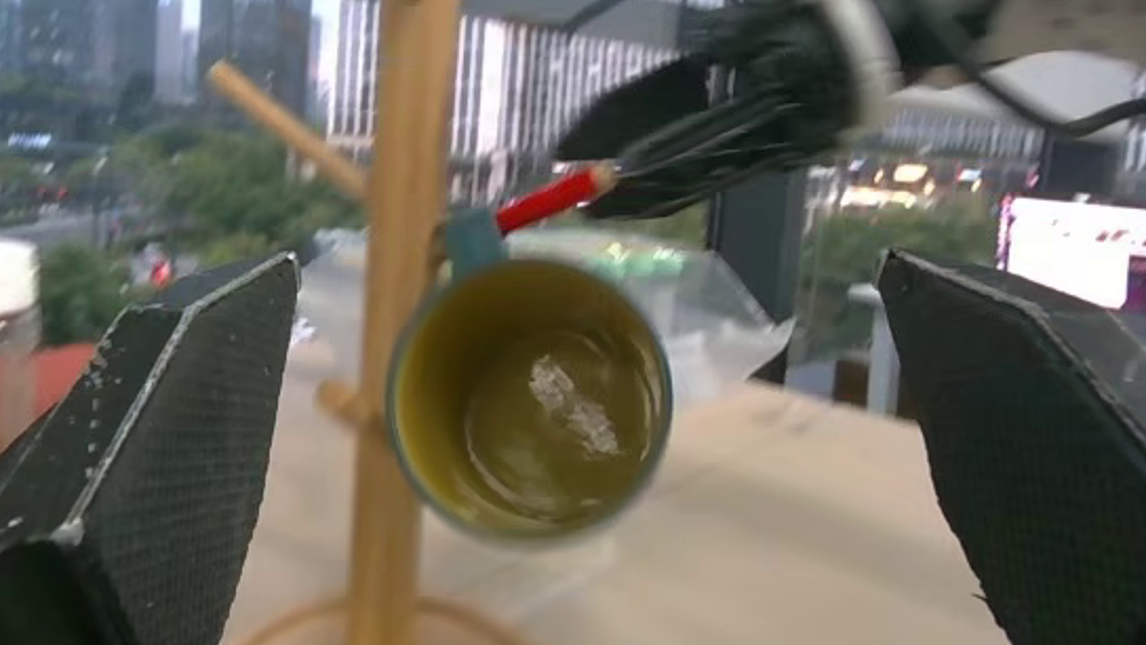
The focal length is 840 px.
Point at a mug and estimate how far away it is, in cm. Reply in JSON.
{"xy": [531, 395], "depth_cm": 26.7}
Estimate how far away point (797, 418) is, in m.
0.665
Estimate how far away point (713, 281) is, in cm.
67.9
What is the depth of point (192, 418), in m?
0.070
